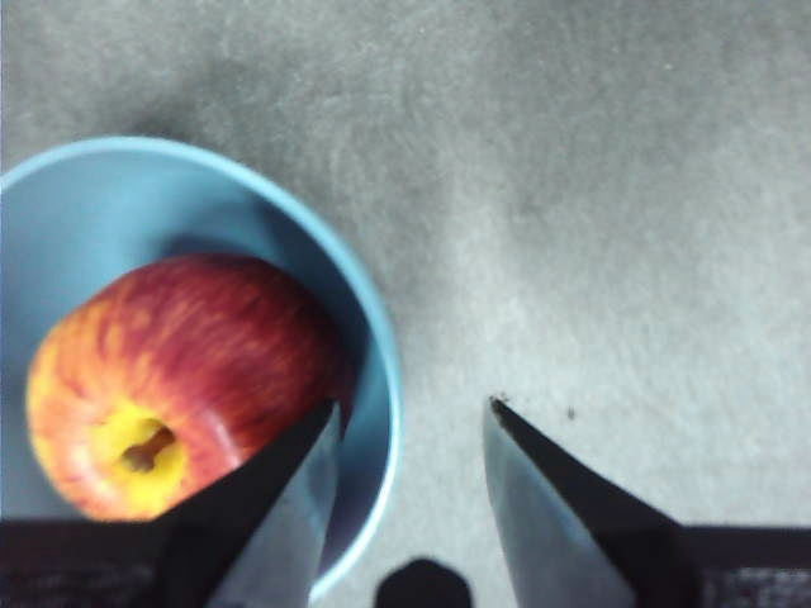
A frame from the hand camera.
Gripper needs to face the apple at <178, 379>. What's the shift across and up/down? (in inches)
left: 1.9 inches, up: 0.6 inches

